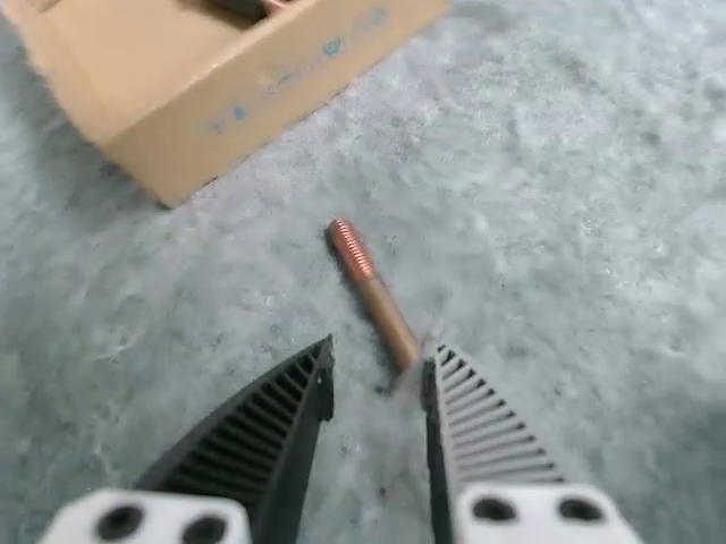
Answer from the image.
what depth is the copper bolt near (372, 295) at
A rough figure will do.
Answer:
Roughly 19 centimeters.
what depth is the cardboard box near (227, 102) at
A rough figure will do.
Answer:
Roughly 19 centimeters.
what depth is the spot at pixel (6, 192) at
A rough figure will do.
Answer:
Roughly 24 centimeters.
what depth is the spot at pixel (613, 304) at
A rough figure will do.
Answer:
Roughly 18 centimeters.
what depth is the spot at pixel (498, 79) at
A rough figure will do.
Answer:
Roughly 21 centimeters.
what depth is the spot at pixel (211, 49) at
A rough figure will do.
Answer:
Roughly 25 centimeters.
